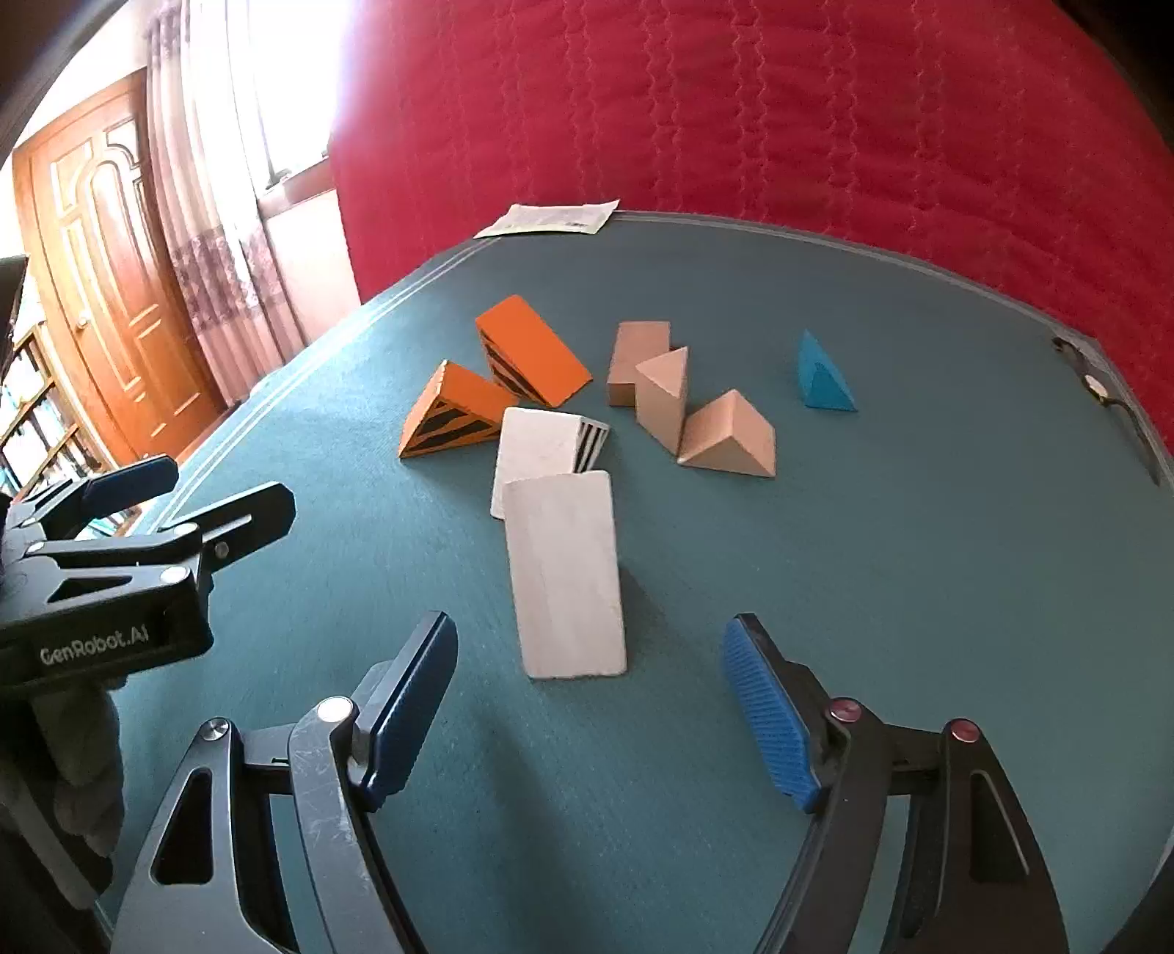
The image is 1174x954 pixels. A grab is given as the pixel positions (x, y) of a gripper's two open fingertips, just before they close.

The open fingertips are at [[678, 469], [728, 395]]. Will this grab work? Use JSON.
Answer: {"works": true}

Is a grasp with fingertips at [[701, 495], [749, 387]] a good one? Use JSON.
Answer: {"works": true}

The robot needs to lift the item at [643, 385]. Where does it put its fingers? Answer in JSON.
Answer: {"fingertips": [[677, 464], [712, 387]]}

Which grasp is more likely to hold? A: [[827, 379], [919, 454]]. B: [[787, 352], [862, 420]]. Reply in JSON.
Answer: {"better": "B", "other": "finger_hits_object"}

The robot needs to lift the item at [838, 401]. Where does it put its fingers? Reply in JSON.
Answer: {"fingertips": [[795, 343], [847, 432]]}

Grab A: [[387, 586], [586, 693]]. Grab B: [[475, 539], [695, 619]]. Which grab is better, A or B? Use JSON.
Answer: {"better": "B", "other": "misses"}

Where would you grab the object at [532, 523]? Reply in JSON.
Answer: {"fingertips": [[485, 601], [660, 592]]}

